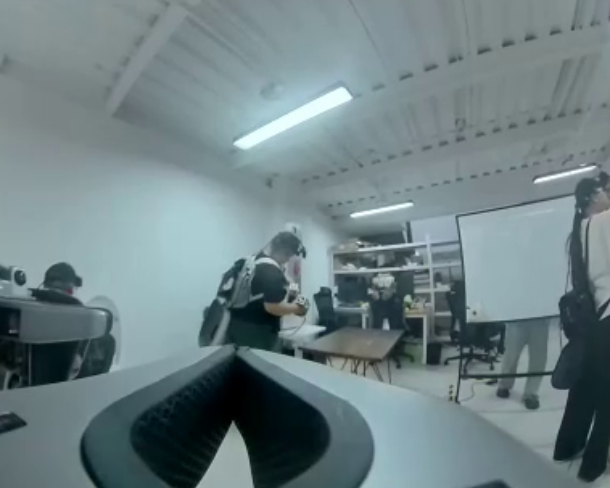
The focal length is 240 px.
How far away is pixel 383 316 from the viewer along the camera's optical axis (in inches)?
166.91

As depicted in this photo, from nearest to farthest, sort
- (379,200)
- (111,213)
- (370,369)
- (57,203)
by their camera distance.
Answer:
(57,203), (111,213), (370,369), (379,200)

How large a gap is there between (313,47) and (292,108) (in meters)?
0.625

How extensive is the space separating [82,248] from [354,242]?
567.6 cm

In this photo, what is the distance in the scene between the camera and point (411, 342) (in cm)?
464.7

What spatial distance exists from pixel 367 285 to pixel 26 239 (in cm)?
620.3

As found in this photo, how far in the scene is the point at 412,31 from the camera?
1746 mm

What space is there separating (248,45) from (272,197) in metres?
3.036

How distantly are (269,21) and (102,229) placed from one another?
101.88 inches

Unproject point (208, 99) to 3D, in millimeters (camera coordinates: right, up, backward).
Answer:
(-1051, 1691, -2352)

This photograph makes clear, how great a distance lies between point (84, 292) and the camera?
1726 mm

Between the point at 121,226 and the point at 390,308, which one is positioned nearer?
the point at 121,226

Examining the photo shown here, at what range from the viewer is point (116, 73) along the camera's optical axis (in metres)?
1.638

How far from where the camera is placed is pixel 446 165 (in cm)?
466.7

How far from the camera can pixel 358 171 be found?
456.3 cm

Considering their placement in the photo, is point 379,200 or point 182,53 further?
point 379,200

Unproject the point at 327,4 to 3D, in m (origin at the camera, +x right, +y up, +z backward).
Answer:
(0.317, 1.867, -1.448)

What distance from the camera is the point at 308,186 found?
5.086 m

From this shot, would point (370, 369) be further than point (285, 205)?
No

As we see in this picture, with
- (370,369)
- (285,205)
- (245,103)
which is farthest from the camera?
(285,205)

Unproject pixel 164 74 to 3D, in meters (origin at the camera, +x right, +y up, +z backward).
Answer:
(-1.363, 1.763, -1.854)

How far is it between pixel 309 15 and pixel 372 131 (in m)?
2.054

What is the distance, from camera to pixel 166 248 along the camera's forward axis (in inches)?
102.58
